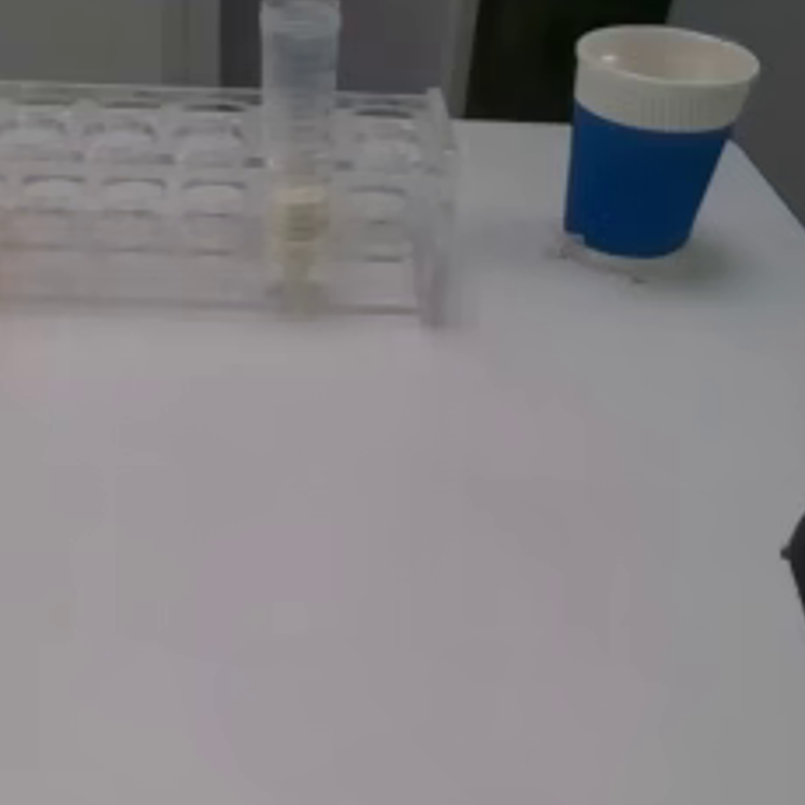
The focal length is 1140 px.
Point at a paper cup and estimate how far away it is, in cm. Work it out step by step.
Position in the image: (666, 75)
Edges: (651, 257), (670, 30)
Size in pixels = sqrt((670 - 651)^2 + (257 - 30)^2) = 228 px
Physical size ≈ 10.0 cm
Depth = focal length * physical size / size in pixels = 1140 * 10.0 / 228 = 50.0 cm
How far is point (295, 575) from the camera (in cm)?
36.2
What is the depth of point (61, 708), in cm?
31.9
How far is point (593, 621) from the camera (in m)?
0.350
